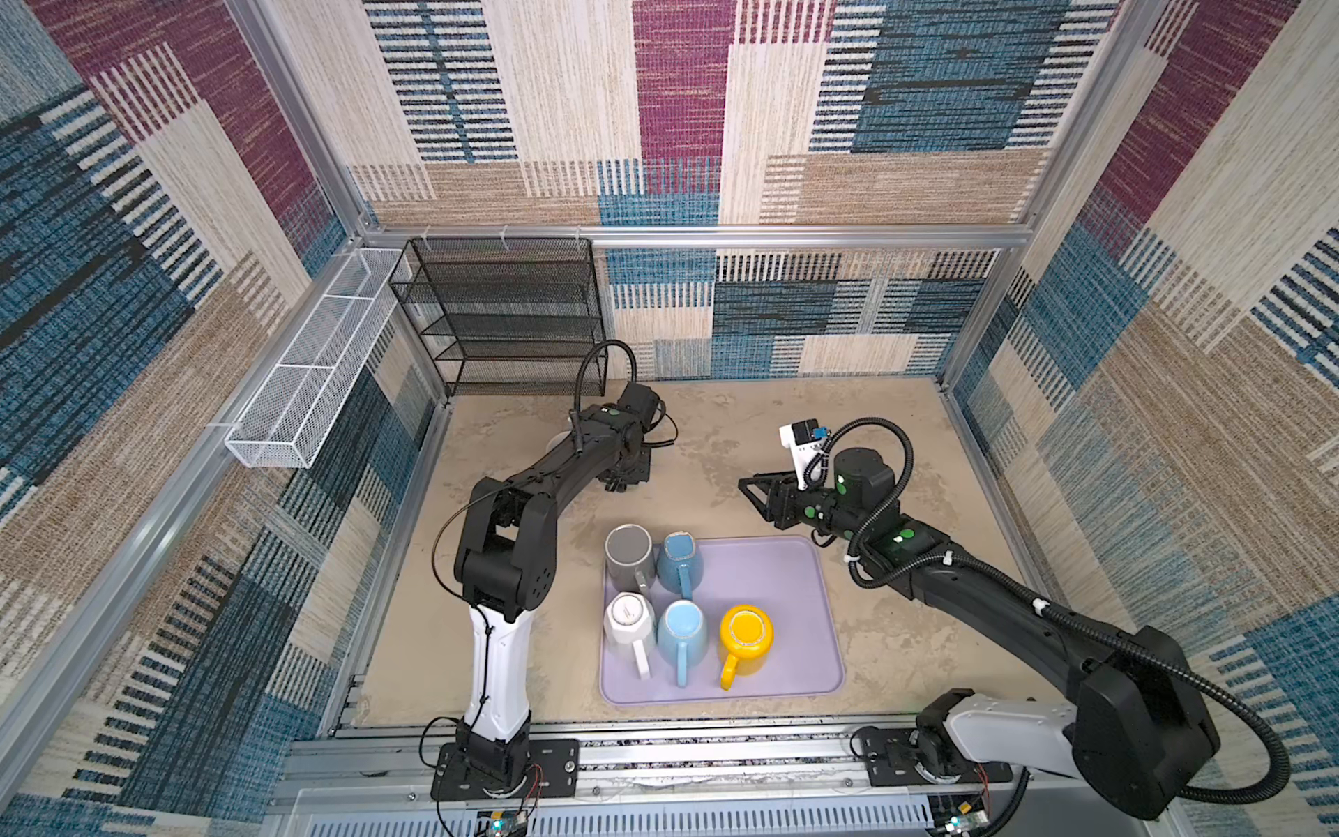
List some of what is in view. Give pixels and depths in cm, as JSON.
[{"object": "teal blue patterned mug", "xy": [679, 566], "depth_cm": 84.8}, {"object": "grey mug", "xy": [628, 549], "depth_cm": 84.6}, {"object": "white wire mesh basket", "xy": [296, 405], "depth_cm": 73.4}, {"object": "yellow mug", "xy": [747, 632], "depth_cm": 77.1}, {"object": "white mug", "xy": [629, 626], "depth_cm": 76.9}, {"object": "black wire mesh shelf rack", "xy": [497, 316], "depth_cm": 112.2}]
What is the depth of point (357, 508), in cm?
94.3
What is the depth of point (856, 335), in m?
1.193
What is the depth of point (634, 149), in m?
0.860
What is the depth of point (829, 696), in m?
0.810
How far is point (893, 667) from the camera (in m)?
0.833
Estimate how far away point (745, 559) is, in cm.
95.3
